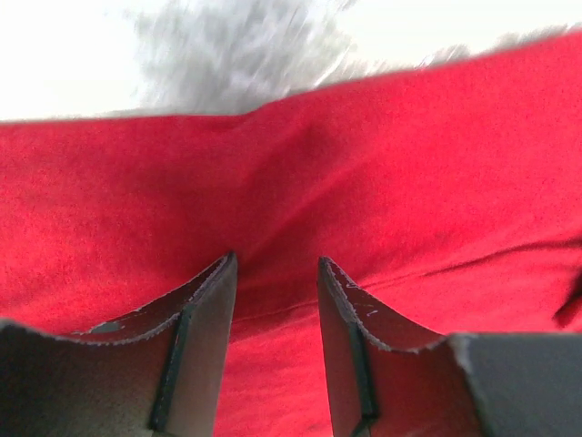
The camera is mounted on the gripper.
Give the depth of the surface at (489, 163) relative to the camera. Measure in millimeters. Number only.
161
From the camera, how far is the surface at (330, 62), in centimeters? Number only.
12.4
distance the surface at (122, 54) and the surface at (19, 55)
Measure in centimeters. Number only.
2.6
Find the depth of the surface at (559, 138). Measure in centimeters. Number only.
16.1
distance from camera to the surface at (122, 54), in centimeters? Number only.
10.5
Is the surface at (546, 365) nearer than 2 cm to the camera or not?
Nope
